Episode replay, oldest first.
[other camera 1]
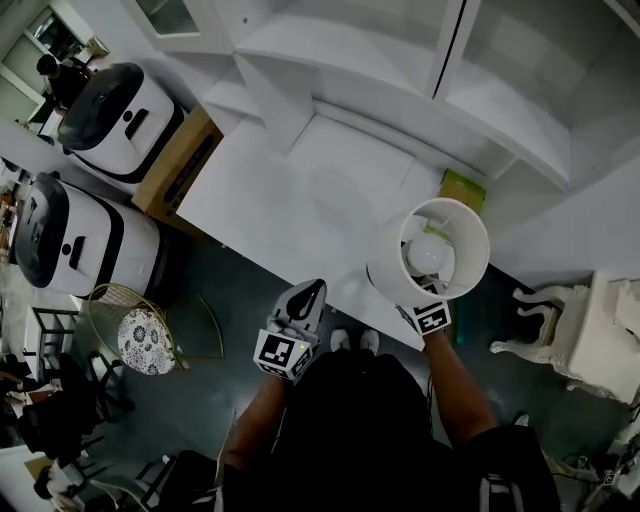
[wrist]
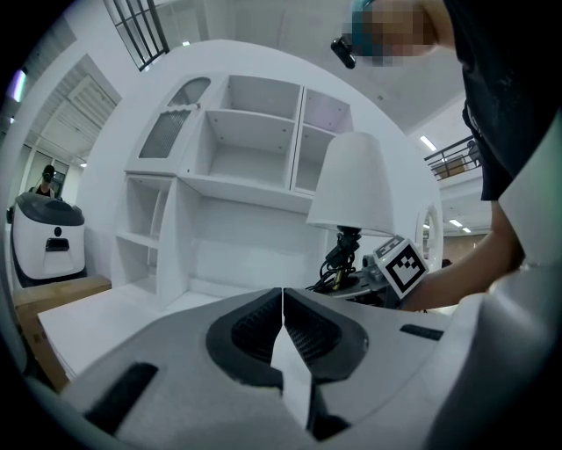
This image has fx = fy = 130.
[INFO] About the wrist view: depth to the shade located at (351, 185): 16.7 centimetres
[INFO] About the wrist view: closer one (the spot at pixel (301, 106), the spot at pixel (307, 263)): the spot at pixel (301, 106)
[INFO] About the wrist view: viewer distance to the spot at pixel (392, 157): 78.4 centimetres
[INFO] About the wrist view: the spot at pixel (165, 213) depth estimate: 35.0 centimetres
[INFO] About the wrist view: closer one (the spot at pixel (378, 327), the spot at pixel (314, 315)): the spot at pixel (378, 327)
